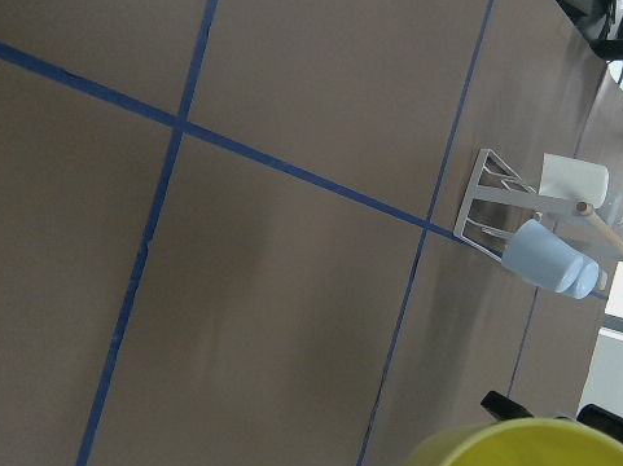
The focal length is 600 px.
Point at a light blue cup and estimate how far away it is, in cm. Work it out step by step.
Position in the image: (535, 255)
Edges: (512, 238), (575, 280)
Size in pixels = sqrt((575 - 512)^2 + (280 - 238)^2) = 76 px
Physical size: about 10.1 cm
Depth = focal length * physical size / size in pixels = 600 * 10.1 / 76 = 79.7 cm
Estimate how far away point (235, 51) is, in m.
0.53
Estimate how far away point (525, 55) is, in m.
0.90
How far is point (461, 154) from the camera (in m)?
0.83
